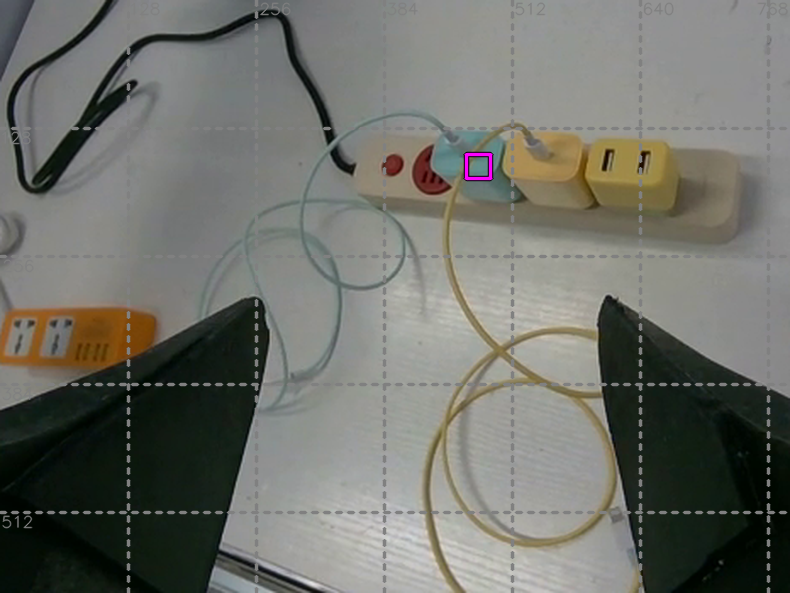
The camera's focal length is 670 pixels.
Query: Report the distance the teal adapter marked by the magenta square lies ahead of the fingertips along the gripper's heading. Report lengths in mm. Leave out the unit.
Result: 183
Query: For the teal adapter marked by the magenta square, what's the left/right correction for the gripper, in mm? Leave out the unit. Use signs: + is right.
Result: 18
